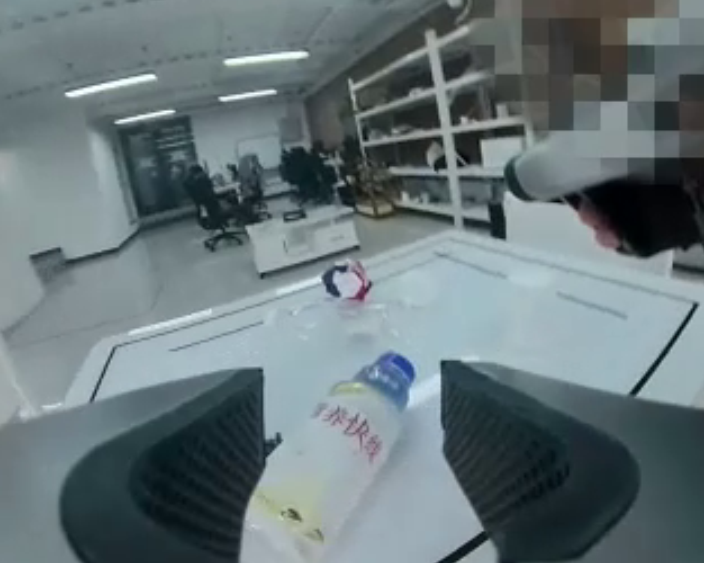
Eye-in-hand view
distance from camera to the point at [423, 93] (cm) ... 309.9
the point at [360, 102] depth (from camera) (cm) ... 455.4
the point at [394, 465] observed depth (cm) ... 27.5
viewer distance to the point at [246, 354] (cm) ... 46.7
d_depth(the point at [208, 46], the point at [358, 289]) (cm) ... 331.1
